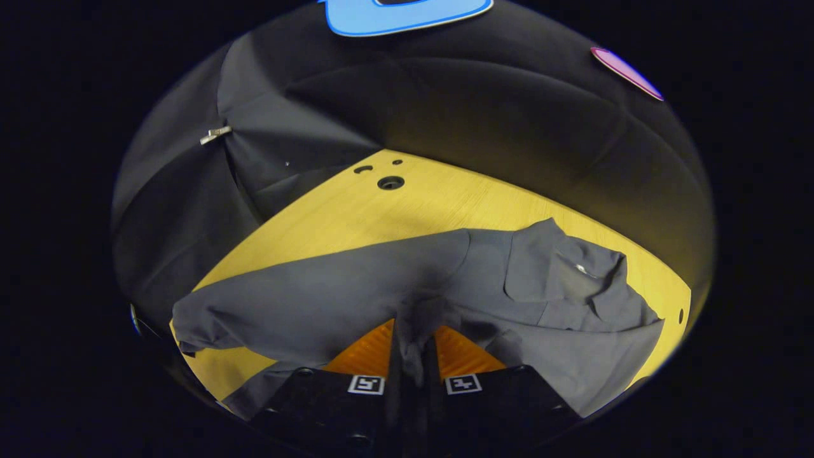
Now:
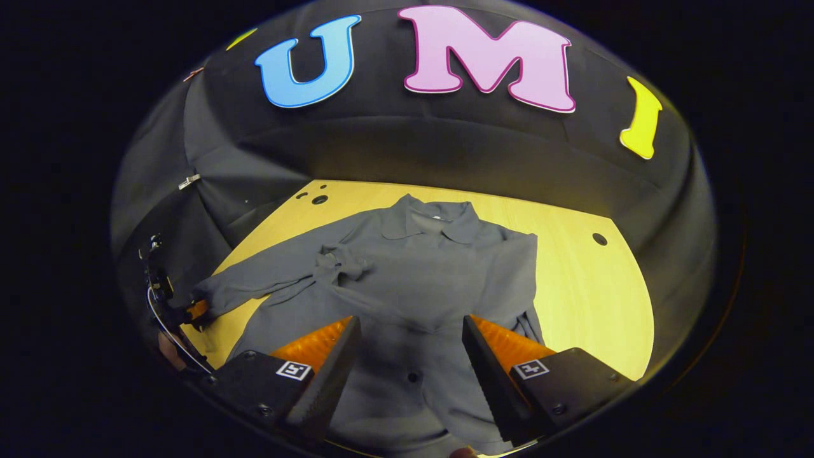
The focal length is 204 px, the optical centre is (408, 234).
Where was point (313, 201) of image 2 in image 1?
[380, 182]
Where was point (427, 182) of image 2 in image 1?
[563, 195]
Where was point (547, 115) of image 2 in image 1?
out of view
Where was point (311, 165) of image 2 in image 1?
[384, 128]
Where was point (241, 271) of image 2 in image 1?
[242, 294]
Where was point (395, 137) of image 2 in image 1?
[552, 113]
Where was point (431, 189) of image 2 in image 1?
[563, 206]
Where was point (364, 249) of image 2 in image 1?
[471, 316]
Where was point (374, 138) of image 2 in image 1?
[513, 105]
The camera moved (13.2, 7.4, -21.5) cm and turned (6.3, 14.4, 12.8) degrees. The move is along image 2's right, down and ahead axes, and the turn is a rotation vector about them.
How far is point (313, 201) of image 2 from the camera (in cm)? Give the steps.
Same point in image 1: (380, 182)
Lens distortion: too large to triangulate
Estimated depth ≈ 61.7 cm
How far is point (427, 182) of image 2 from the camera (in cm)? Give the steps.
Same point in image 1: (563, 195)
Lens distortion: too large to triangulate
Estimated depth ≈ 58.9 cm
